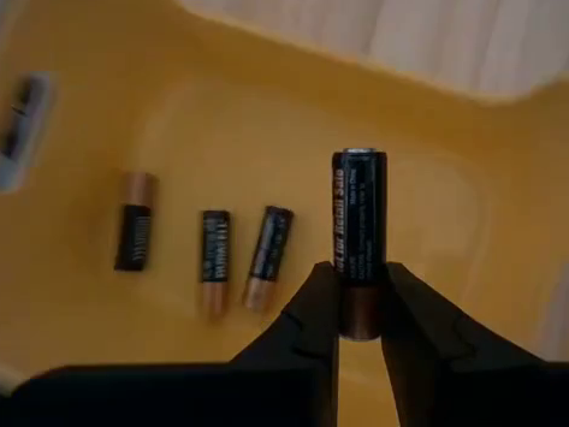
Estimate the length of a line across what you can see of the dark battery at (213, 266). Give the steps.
Actual span ≈ 4.8 cm
Edges: (212, 316), (216, 211)
Apparent span = √((216 - 212)² + (316 - 211)²) = 105 px
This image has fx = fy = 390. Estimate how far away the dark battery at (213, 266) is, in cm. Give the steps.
Distance from the camera = focal length × actual span / apparent span = 390 × 4.8 / 105 = 17.8 cm
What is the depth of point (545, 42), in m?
0.18
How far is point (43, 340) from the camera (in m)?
0.13
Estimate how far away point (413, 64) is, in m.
0.18
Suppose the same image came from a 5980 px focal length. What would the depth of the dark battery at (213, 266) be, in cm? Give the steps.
Distance from the camera = focal length × actual span / apparent span = 5980 × 4.8 / 105 = 273.4 cm
